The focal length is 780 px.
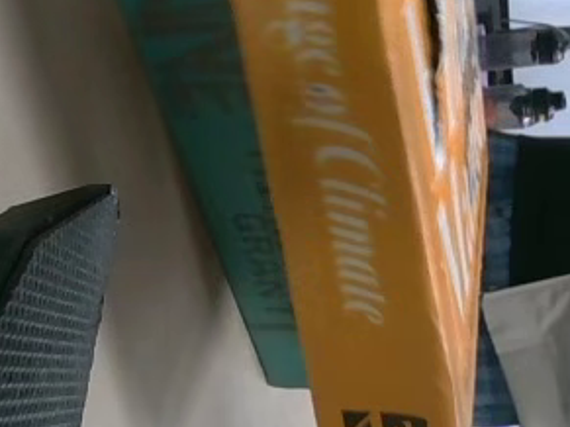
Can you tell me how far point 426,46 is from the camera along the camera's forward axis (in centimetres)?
13.0

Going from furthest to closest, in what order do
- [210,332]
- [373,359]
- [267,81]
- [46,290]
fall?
[210,332] → [373,359] → [267,81] → [46,290]

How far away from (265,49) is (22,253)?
0.162ft

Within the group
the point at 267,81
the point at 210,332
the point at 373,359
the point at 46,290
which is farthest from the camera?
the point at 210,332

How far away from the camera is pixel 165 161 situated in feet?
0.542

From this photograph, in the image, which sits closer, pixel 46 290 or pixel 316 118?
pixel 46 290

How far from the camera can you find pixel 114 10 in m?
0.144

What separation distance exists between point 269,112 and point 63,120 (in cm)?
3.7

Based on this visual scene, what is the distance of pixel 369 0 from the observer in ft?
0.342

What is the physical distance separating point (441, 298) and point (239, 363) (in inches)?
3.30

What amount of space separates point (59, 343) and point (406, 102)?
0.197 feet

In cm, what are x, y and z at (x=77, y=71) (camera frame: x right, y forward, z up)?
(-3.6, 13.4, 2.5)

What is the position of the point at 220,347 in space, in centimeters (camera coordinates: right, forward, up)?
(-1.6, 19.4, -3.3)

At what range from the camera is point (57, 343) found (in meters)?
0.083

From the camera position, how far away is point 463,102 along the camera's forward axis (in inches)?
7.36

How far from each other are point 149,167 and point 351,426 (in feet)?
0.213

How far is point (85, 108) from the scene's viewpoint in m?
0.136

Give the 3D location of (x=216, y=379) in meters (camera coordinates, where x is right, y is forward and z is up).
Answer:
(-0.016, 0.191, -0.040)

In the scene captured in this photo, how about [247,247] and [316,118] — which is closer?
[316,118]

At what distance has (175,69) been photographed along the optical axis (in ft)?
0.511

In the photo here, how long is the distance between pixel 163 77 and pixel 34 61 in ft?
0.123

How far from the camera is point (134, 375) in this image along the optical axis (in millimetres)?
153
